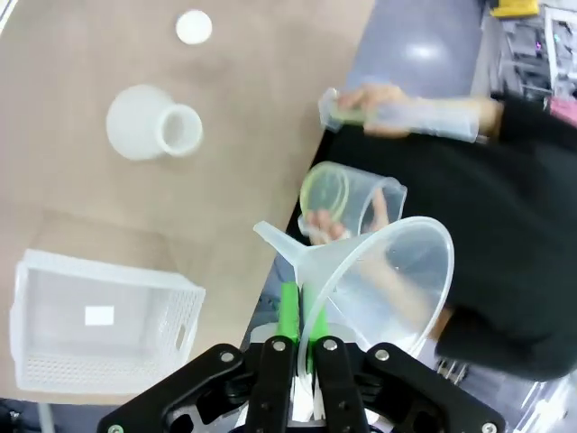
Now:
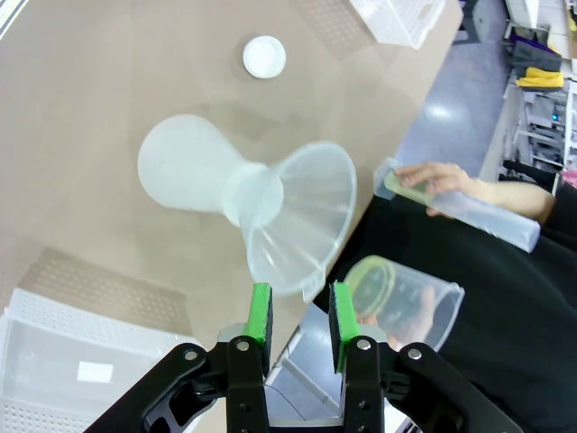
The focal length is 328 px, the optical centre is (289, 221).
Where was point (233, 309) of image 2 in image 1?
[209, 243]
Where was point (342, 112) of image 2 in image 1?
[276, 58]
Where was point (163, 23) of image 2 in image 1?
[107, 20]
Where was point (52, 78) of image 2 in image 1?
[30, 81]
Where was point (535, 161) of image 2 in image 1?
[525, 90]
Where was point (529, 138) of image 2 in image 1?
[515, 68]
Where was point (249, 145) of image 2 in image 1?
[195, 100]
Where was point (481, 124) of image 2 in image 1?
[461, 58]
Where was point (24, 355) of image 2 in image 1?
[39, 308]
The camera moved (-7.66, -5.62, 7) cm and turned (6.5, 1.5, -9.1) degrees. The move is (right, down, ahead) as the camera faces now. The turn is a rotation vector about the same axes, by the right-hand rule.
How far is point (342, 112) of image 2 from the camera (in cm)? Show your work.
Match in image 1: (276, 58)
Lens distortion: too large to triangulate
Depth by eye ≈ 47.8 cm
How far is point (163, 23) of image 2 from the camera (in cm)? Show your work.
Match in image 1: (107, 20)
Lens distortion: too large to triangulate
Depth by eye ≈ 28.6 cm
